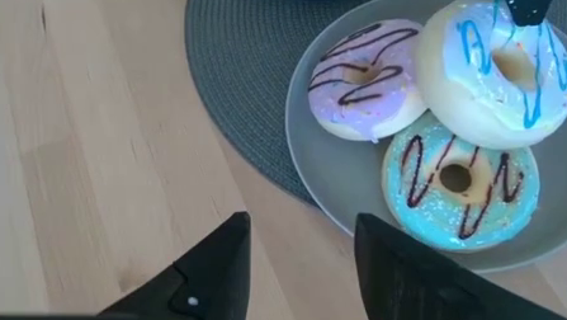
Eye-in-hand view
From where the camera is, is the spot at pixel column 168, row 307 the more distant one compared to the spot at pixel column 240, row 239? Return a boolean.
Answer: False
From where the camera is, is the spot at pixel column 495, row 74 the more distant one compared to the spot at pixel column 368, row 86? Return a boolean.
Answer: False
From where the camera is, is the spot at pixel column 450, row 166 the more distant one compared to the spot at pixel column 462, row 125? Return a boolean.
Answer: True
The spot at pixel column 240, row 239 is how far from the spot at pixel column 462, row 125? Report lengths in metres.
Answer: Best guess: 0.160 metres.
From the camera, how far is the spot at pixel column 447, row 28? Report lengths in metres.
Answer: Estimated at 0.211 metres.
